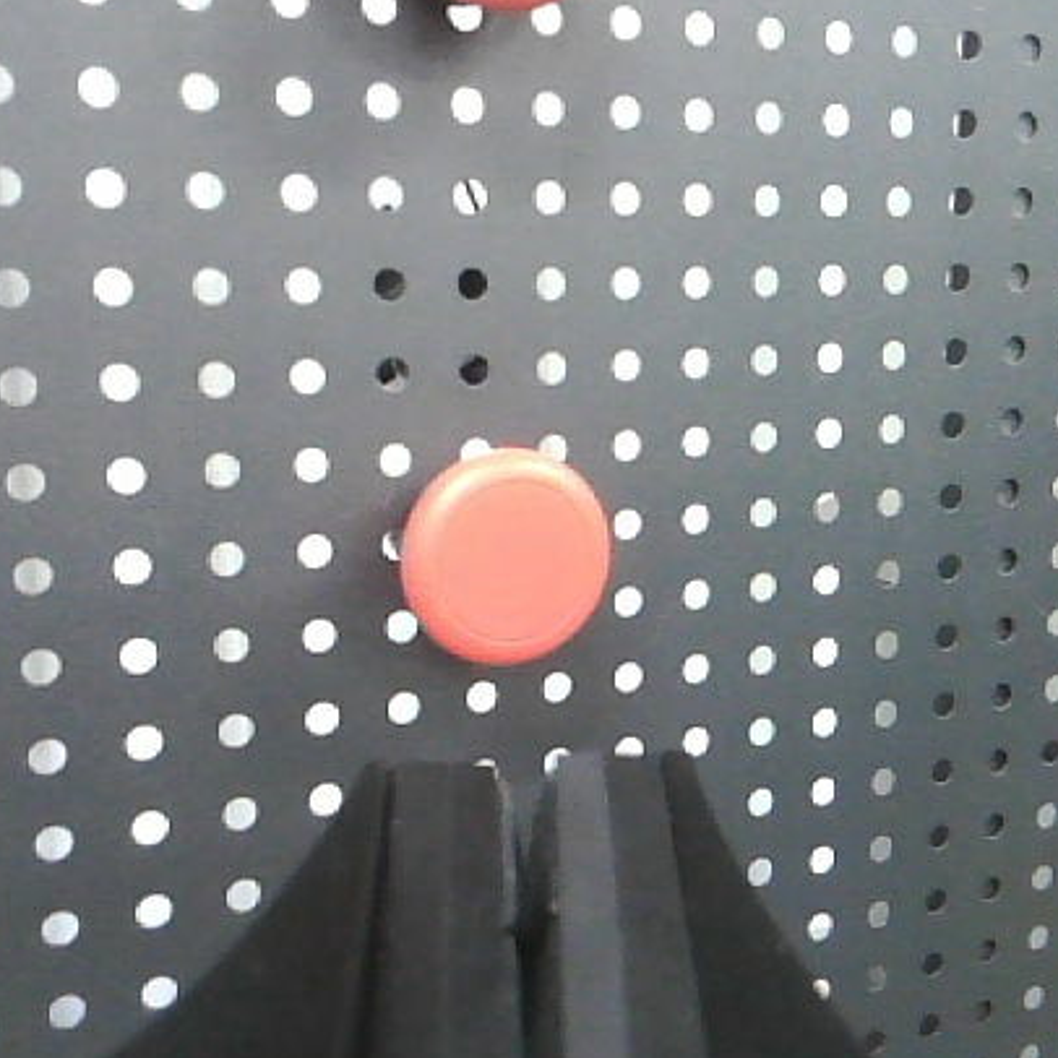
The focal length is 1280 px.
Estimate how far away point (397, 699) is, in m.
0.24
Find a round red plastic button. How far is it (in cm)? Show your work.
Pixel: (504, 553)
Endpoints: (427, 633), (582, 478)
Apparent size = sqrt((582 - 427)^2 + (633 - 478)^2) = 219 px
Real size ≈ 3.9 cm
Depth = focal length * real size / apparent size = 1280 * 3.9 / 219 = 22.8 cm
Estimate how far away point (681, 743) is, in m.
0.27
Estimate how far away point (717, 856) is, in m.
0.10
